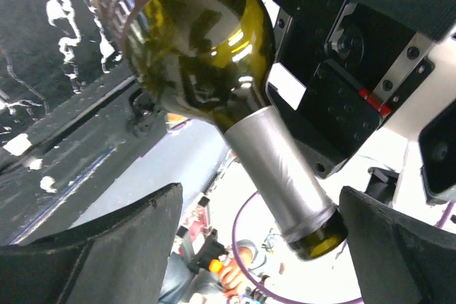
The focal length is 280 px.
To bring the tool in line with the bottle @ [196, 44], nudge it left.
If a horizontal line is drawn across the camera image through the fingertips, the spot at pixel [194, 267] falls below it.
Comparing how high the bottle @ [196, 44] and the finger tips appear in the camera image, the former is higher.
